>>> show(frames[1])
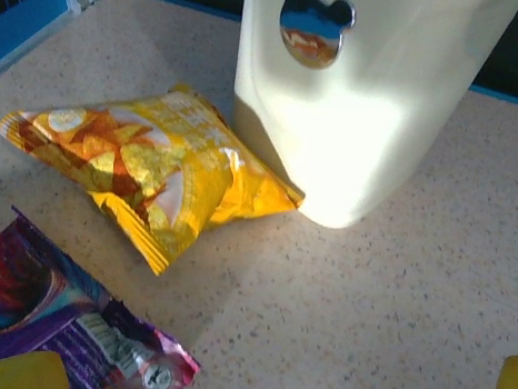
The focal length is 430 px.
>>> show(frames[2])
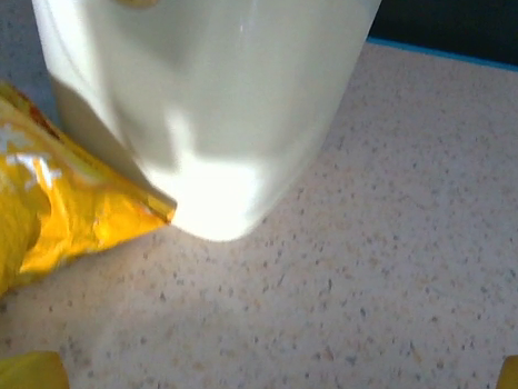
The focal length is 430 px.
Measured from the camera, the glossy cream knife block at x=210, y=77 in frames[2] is 15.5 cm away.
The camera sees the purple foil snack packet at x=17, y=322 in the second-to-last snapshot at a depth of 18.0 cm.
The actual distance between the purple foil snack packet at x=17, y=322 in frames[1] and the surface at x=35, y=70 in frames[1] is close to 25.6 cm.
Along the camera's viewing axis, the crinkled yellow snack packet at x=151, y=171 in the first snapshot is 22.9 cm out.
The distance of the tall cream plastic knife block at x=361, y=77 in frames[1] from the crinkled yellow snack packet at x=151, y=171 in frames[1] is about 11.9 cm.
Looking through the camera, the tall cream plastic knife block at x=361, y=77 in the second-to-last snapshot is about 22.3 cm away.
